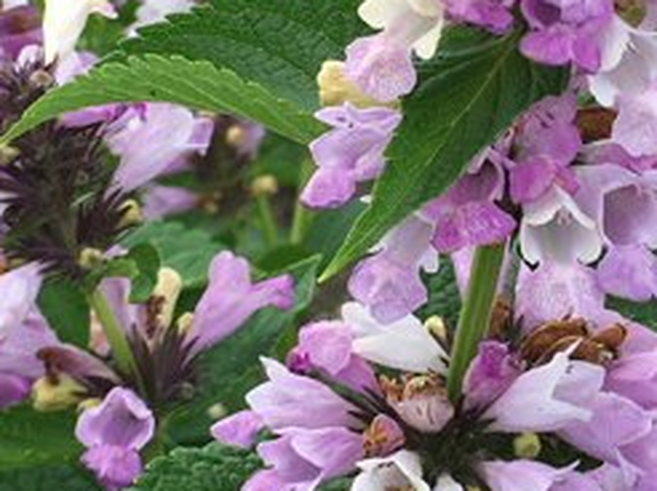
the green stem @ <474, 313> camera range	14 inches
